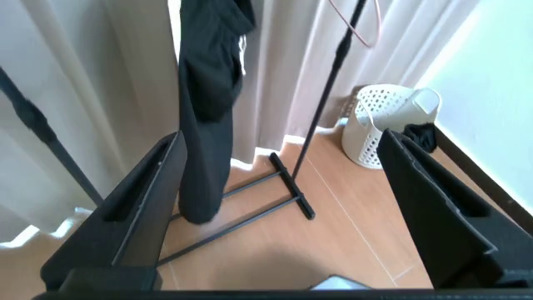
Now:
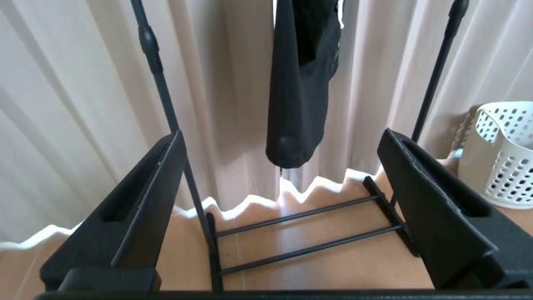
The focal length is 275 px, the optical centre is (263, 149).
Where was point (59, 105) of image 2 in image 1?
out of view
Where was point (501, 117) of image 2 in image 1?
[373, 95]
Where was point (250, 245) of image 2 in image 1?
[173, 235]
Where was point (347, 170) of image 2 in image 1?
[256, 149]
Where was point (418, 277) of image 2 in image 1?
[311, 237]
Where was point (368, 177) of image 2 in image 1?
[273, 153]
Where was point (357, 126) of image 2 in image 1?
[262, 114]
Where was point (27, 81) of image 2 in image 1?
out of view
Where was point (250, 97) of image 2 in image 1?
[155, 110]
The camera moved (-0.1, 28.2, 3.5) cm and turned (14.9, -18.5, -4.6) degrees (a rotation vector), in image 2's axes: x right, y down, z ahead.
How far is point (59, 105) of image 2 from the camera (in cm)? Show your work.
Match in image 1: out of view, so can't triangulate
Depth by eye ~ 83.1 cm
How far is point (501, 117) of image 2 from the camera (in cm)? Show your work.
Match in image 1: (373, 95)
Lens distortion: small
Corrected for the turn = (373, 95) rotated by (-14.9, 18.5, 4.6) degrees = (496, 179)
Disparity in y = 179 - 117 = 62 px
Pixels from centre = 179 - 149 = 30 px
Depth = (focal length * move down - pixels from centre * move ahead) / disparity = (275 * 28.2 - 30 * 3.5) / 62 = (7755 - 105) / 62 = 7650 / 62 = 123.4 cm
